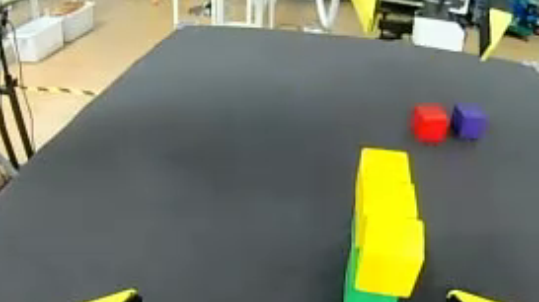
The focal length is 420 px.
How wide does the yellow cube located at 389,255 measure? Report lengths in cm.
3.1 cm.
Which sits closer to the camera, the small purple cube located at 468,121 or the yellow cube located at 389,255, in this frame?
The yellow cube.
